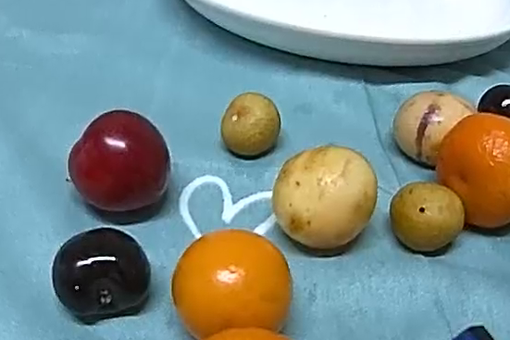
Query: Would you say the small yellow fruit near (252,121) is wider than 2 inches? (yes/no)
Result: No
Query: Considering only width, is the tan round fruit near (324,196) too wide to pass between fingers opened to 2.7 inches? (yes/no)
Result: No
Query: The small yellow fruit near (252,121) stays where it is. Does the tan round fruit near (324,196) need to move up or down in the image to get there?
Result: Up
